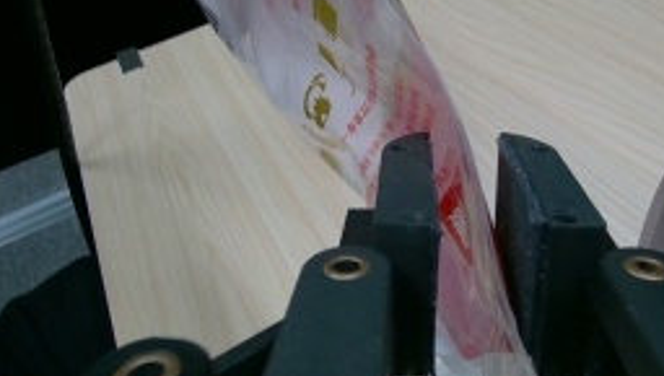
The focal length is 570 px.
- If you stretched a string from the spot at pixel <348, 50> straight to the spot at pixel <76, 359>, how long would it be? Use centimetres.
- Approx. 40.4 centimetres
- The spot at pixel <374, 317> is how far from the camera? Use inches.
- Approx. 2.4 inches
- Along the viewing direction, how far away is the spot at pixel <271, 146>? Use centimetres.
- Approx. 45.1 centimetres
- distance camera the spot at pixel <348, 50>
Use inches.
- Approx. 4.9 inches
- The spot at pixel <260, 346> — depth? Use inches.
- Approx. 2.8 inches
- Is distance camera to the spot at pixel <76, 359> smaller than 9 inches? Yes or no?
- No
